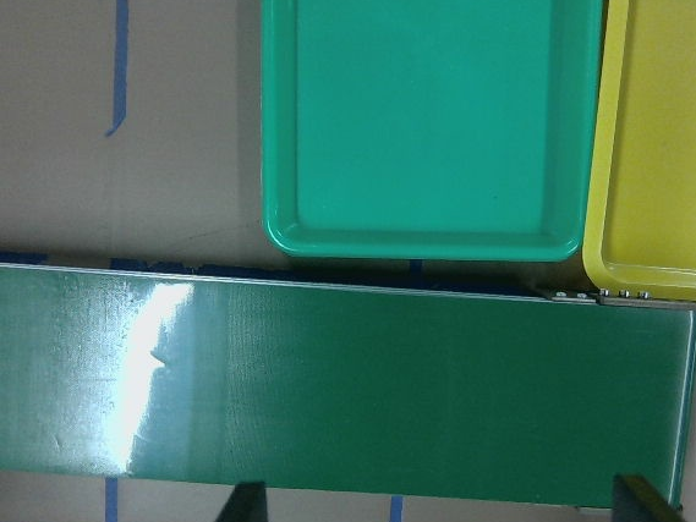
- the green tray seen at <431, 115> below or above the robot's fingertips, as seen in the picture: above
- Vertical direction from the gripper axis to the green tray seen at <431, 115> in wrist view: up
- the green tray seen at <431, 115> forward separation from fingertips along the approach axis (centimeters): 31.1
